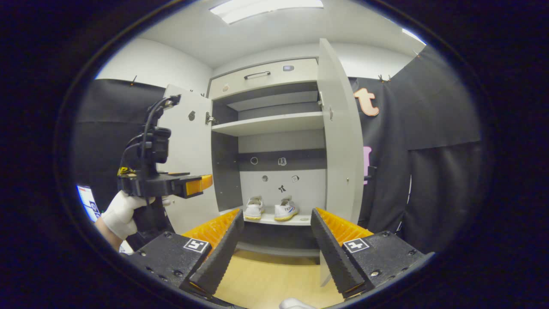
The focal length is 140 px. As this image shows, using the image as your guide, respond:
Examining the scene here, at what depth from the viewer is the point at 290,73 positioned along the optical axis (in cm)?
46.5

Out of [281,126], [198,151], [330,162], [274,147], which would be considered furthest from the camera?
[274,147]

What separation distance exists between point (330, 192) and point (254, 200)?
13.62 inches

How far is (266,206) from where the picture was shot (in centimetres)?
74.2

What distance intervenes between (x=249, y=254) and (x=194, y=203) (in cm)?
46.8

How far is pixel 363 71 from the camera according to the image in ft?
2.817

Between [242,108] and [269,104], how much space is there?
0.552 feet

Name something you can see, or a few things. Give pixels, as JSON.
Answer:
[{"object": "shoe cabinet", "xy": [275, 128]}]

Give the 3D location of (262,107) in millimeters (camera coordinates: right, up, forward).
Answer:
(-81, 343, 773)

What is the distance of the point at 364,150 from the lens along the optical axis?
85.9cm

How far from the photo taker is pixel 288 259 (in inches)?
20.68

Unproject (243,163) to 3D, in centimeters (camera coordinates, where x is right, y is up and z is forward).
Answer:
(-19.2, -3.6, 80.9)

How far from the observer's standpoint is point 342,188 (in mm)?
241

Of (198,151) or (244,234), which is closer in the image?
(198,151)

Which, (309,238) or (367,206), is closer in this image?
(309,238)

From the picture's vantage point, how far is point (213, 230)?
0.307ft

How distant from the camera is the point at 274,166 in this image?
0.759 meters

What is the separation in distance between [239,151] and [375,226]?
4.104 feet
